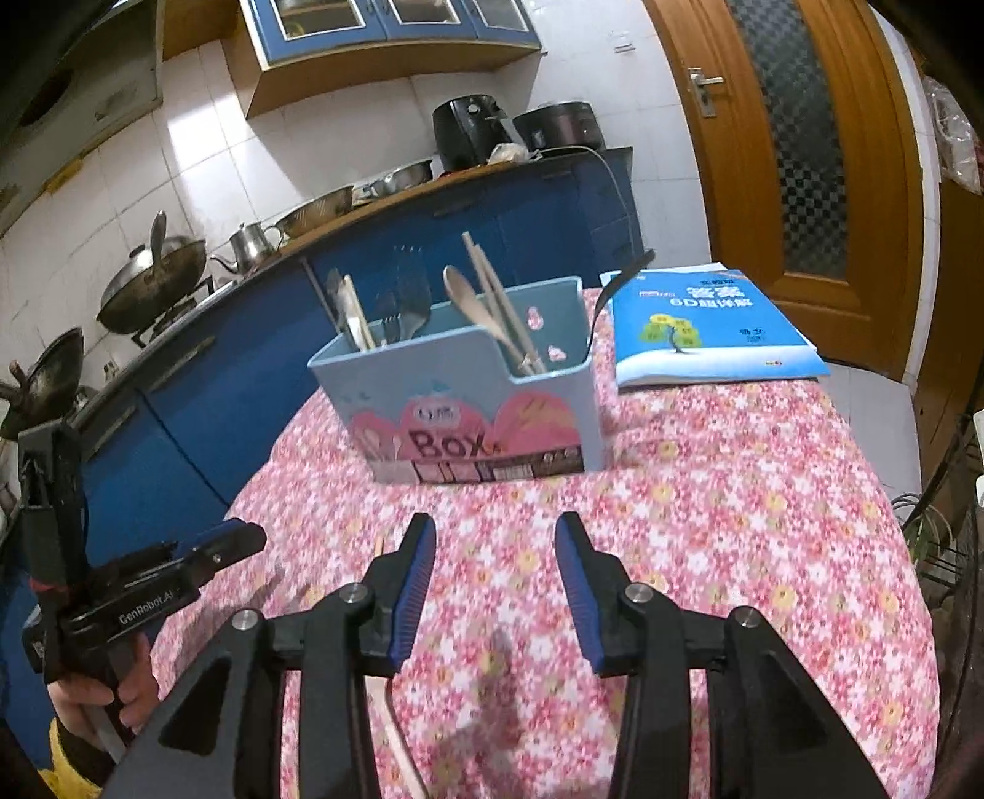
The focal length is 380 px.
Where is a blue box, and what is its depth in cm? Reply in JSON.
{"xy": [435, 406], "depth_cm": 22.6}
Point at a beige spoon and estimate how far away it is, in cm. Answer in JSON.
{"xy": [462, 295], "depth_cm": 23.2}
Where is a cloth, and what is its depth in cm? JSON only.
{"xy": [736, 495], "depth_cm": 18.4}
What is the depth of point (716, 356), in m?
0.27
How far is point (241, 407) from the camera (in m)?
0.57
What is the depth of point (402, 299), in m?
0.26
